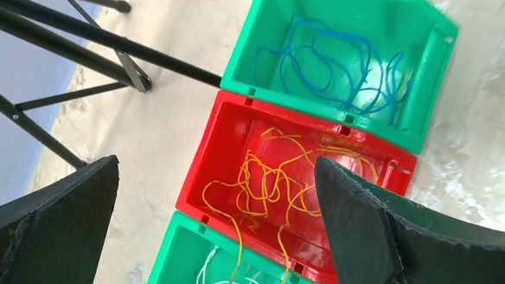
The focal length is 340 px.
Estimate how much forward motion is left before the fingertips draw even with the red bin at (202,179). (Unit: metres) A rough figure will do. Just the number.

0.08

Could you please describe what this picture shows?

A dark two-fingered gripper is positioned over a row of green and red plastic bins holding blue, yellow and white cords, with a black metal frame standing nearby on a pale surface.

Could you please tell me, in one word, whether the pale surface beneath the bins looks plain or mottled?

Mottled

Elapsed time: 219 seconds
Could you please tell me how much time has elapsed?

219 seconds

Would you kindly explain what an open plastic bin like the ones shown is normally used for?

It is normally used for storing and sorting small items.

